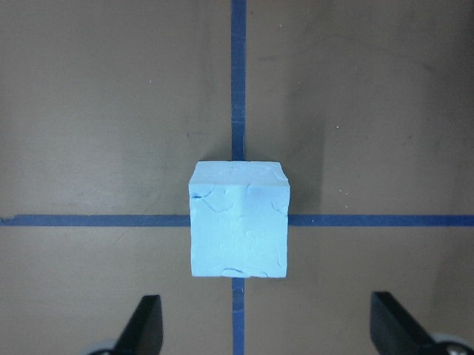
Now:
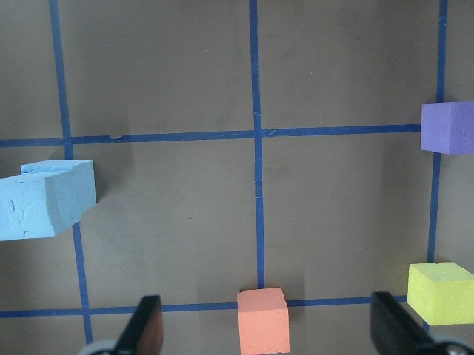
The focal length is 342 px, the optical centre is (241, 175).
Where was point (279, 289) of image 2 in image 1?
out of view
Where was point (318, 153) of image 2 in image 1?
[337, 252]
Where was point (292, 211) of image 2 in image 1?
[291, 331]
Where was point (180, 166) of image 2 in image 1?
[114, 264]
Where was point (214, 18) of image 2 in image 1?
[165, 23]
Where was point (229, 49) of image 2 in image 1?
[193, 79]
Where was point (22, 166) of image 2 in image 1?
out of view
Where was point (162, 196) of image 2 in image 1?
[89, 304]
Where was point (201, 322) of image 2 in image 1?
out of view
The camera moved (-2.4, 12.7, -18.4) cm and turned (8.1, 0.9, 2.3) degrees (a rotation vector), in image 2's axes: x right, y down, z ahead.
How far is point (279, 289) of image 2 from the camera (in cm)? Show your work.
In image 1: out of view, so can't triangulate
Depth by eye ~ 47.3 cm
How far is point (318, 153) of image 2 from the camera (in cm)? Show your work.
In image 1: (337, 252)
Lens distortion: small
Without the rotation = (337, 252) rotated by (-8.1, -0.9, -2.3) degrees = (339, 300)
Disparity in y = 300 - 153 = 147 px
Pixels from centre = 300 - 175 = 125 px
Depth = (focal length * move down - pixels from centre * move ahead) / disparity = (342 * 12.7 - 125 * (-18.4)) / 147 = (4343.4 - (-2300)) / 147 = 6643.4 / 147 = 45.2 cm
